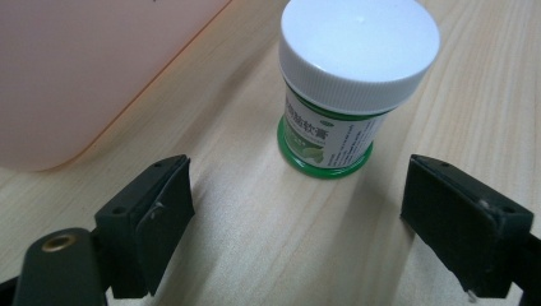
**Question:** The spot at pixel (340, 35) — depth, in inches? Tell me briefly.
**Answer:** 2.7 inches or so.

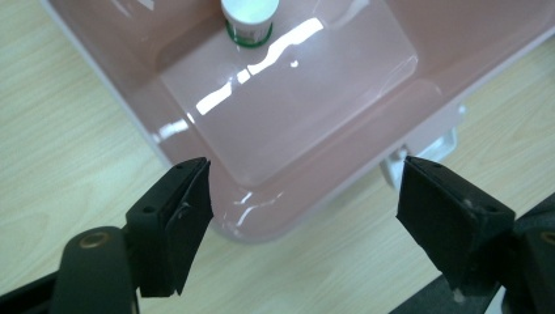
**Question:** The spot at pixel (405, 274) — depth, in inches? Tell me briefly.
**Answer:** 10.9 inches or so.

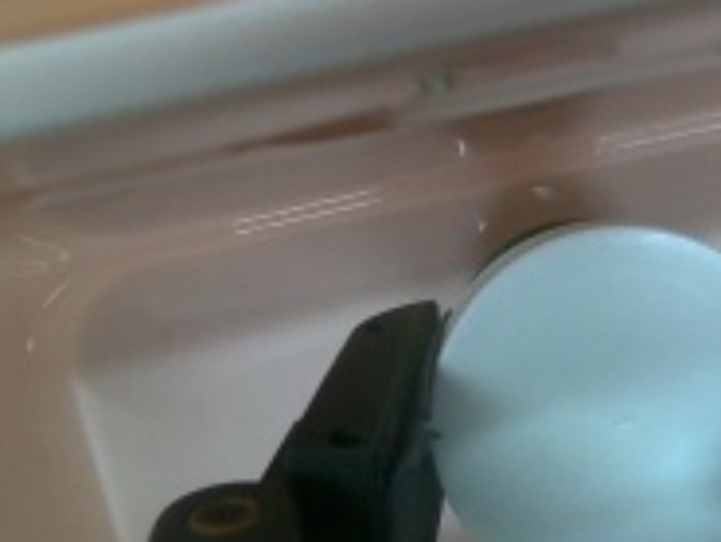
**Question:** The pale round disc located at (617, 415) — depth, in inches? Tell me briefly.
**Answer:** 3.2 inches or so.

